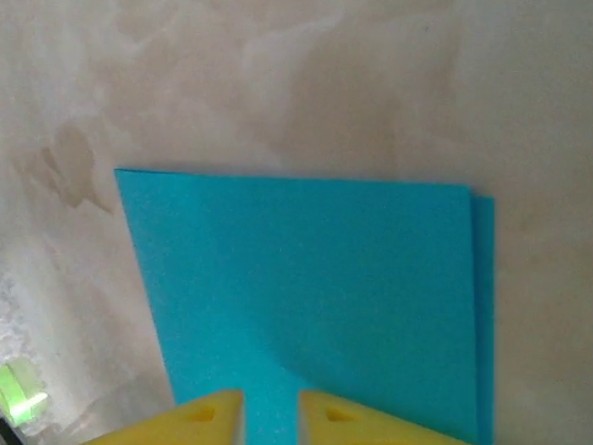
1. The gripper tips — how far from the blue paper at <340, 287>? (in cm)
About 3.0 cm from the blue paper at <340, 287>.
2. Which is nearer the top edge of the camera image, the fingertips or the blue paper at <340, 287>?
The blue paper at <340, 287> is closer to the top edge than the fingertips.
